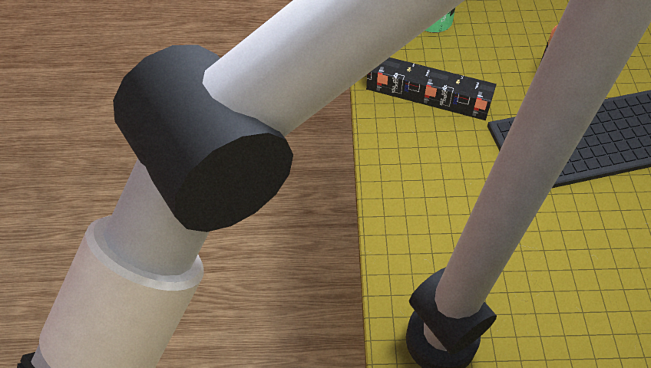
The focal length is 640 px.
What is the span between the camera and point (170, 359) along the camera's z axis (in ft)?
4.815

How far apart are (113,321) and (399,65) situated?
2.473ft

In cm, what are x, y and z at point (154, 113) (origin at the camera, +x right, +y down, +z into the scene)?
(-8.1, -3.3, 30.5)

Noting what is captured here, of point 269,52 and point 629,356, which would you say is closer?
point 269,52

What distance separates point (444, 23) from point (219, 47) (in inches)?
43.80

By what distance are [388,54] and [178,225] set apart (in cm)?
13.4

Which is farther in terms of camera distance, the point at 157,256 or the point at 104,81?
the point at 104,81

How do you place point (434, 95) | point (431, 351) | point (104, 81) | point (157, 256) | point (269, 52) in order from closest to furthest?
point (269, 52) → point (157, 256) → point (431, 351) → point (434, 95) → point (104, 81)

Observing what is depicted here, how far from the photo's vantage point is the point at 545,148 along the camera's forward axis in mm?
472

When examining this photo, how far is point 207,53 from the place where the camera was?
0.334 meters

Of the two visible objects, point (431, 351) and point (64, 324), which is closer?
point (64, 324)

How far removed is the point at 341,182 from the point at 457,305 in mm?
1092

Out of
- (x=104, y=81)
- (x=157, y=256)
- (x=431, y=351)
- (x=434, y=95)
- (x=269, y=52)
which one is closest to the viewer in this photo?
(x=269, y=52)

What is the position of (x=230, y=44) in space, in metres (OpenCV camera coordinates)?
(-0.302, -0.447, 2.053)

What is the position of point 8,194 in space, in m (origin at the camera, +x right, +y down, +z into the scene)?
(-0.853, 0.028, 1.735)

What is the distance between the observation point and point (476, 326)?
67.6 cm

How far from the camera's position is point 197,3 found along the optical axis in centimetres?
216.7

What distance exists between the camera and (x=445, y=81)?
981mm

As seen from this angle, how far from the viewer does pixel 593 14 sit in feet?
1.276

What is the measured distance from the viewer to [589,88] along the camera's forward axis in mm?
425

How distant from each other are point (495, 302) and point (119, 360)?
58.4 cm

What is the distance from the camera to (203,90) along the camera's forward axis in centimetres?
30.6

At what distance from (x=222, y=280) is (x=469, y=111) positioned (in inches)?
32.85
